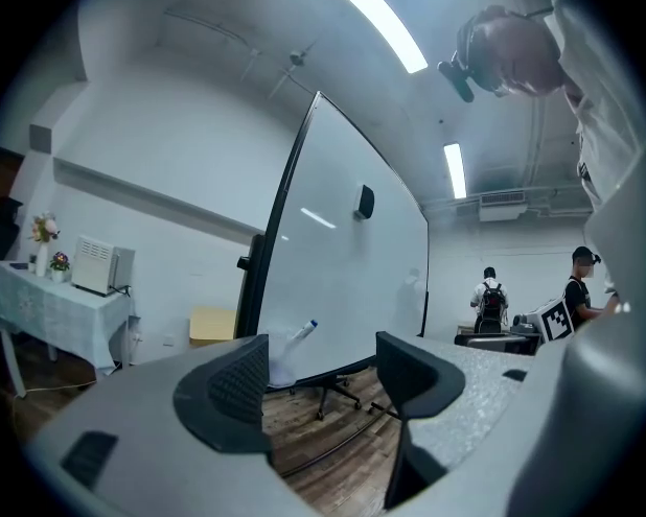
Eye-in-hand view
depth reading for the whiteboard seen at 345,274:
0.443 m.
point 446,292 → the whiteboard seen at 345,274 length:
3.890 m.
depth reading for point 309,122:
0.371 m.
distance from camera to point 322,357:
0.376 m.
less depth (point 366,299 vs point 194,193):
Point 366,299.
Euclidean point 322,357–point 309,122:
0.654 m.
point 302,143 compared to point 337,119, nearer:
Point 302,143.
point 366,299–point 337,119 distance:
0.645 m.
